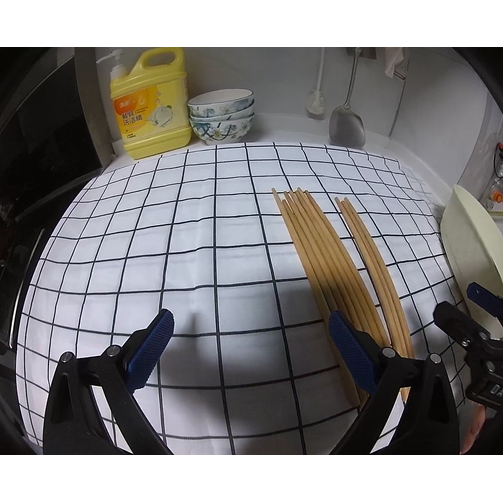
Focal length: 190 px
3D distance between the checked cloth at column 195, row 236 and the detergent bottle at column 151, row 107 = 26.0 cm.
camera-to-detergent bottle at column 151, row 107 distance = 21.6 cm.
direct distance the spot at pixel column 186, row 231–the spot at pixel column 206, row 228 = 2.1 cm.
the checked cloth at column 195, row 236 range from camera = 18.1 cm.
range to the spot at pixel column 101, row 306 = 13.3 cm.
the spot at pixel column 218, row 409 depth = 9.6 cm.
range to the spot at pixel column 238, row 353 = 12.1 cm.
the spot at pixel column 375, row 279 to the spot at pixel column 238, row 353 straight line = 13.8 cm.
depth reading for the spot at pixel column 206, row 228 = 18.7 cm.
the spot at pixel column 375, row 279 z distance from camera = 15.4 cm.
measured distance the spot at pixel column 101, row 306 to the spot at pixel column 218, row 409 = 13.3 cm.
